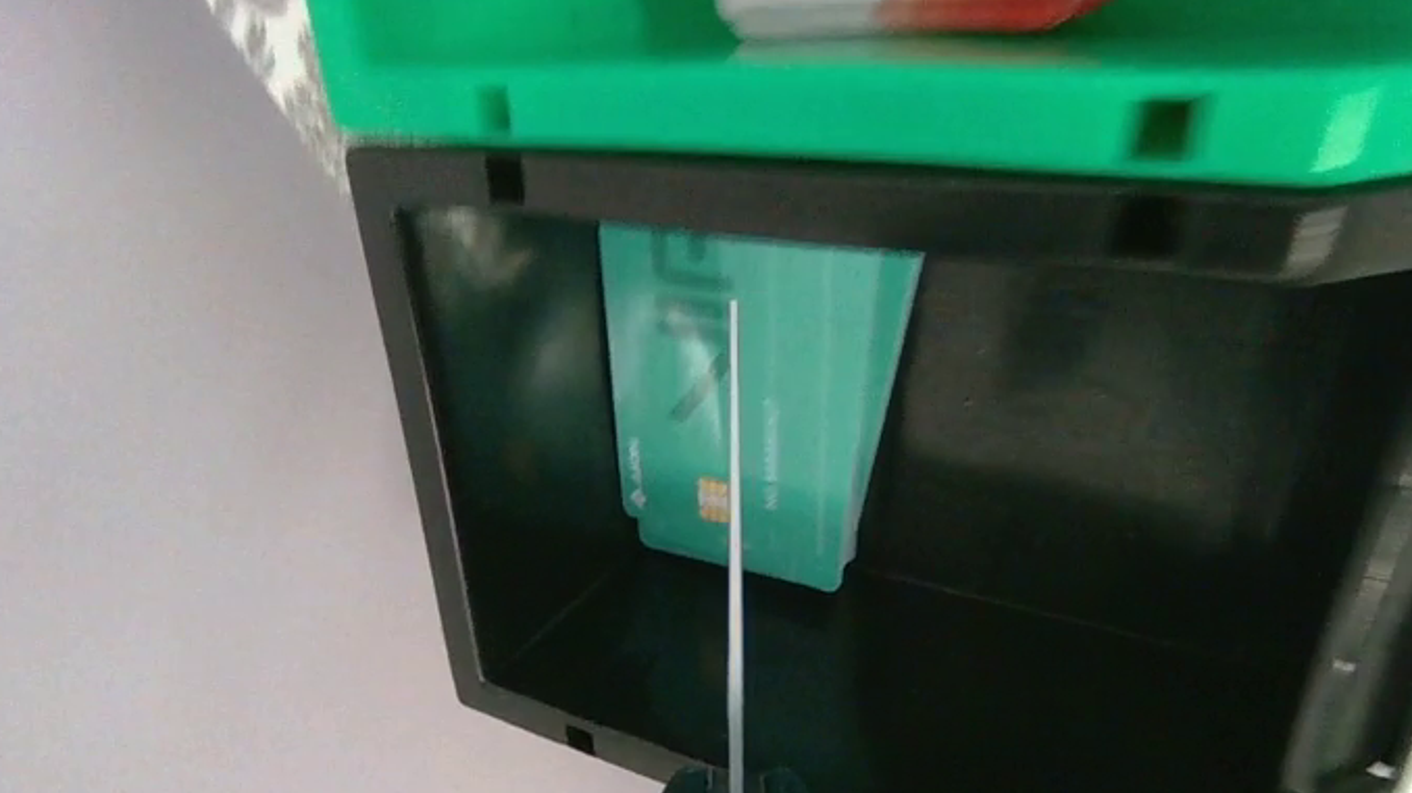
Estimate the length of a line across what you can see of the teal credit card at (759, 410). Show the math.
Physical span ≈ 6.4 cm
Opposite edges: (613, 396), (881, 422)
Apparent span = √((881 - 613)² + (422 - 396)²) = 269 px
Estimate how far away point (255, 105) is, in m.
0.289
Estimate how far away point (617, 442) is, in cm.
22.4
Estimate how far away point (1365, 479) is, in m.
0.135
